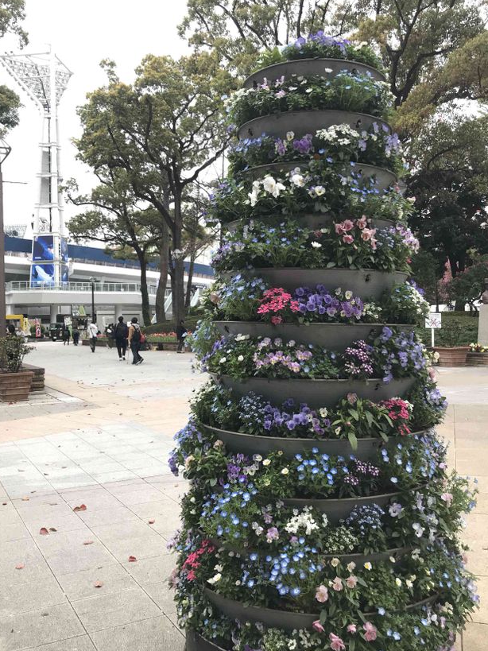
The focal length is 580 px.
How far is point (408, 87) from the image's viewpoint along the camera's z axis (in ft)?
71.3

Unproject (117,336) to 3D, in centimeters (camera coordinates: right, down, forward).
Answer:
(-485, 42, 2203)

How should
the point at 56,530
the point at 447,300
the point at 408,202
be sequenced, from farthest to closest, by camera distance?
the point at 447,300, the point at 56,530, the point at 408,202

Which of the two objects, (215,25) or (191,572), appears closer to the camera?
(191,572)

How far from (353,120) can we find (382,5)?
74.0 feet

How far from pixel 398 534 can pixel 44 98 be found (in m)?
80.3

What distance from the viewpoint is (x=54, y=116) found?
236ft

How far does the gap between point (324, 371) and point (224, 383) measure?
536 millimetres

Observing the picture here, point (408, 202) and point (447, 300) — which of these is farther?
point (447, 300)

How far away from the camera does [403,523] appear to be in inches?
93.6

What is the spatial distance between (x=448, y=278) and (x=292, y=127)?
35171 mm

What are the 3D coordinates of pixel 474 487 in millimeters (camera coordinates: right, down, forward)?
(2235, 1572, 5665)

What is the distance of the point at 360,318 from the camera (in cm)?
249

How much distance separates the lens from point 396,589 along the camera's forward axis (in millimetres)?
2280

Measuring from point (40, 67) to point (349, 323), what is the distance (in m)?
81.1

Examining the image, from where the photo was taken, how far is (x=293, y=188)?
251 centimetres

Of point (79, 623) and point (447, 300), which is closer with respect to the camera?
point (79, 623)

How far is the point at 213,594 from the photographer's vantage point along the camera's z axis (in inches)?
98.2

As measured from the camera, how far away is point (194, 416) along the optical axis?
9.19ft

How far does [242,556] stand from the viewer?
2.43 metres

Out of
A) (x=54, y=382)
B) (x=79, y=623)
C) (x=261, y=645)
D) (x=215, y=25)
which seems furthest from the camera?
(x=215, y=25)

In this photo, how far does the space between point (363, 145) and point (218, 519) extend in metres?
1.72

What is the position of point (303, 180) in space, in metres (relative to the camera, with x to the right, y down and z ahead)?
(0.26, -0.63, 2.47)
